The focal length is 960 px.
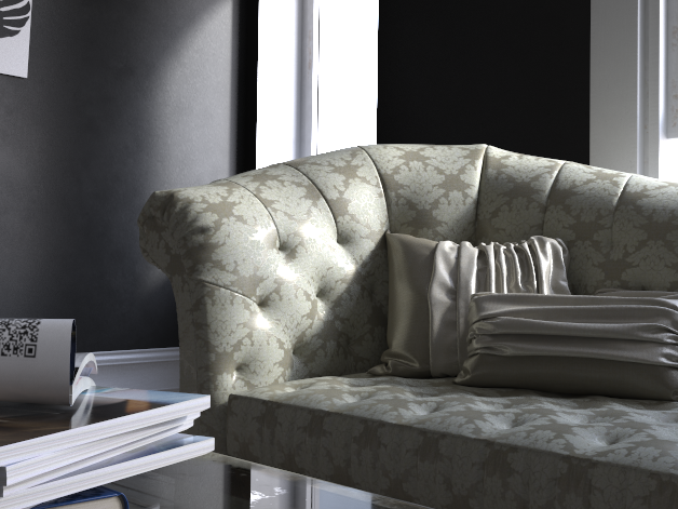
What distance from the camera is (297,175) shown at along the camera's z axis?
2.80m

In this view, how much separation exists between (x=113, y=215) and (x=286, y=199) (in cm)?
188

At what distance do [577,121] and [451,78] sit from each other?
629 mm

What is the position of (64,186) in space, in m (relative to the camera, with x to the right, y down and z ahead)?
(-1.22, -0.30, 4.18)

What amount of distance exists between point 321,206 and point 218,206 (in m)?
0.34

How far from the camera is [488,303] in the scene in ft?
7.91

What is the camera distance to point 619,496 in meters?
1.62

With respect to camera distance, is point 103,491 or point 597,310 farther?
point 597,310

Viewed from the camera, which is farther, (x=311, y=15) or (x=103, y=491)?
(x=311, y=15)

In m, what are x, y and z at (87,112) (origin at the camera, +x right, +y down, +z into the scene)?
(-1.13, -0.64, 4.26)

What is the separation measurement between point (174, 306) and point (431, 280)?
7.46 feet

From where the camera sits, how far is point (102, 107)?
170 inches

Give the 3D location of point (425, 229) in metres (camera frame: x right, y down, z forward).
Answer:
(0.26, -0.07, 2.87)

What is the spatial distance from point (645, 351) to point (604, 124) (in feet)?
4.46

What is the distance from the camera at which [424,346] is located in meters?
2.52

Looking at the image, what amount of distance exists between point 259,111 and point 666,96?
2.21m

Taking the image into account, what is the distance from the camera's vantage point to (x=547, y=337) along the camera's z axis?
89.2 inches

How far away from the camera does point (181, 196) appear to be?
8.35 feet

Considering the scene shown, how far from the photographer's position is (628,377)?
2.16 metres

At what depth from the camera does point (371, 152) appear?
2.95m

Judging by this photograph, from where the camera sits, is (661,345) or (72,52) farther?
(72,52)

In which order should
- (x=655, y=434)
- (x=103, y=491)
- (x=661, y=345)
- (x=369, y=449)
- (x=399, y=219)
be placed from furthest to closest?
(x=399, y=219)
(x=661, y=345)
(x=369, y=449)
(x=655, y=434)
(x=103, y=491)

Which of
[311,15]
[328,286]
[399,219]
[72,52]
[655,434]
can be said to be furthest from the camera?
[311,15]
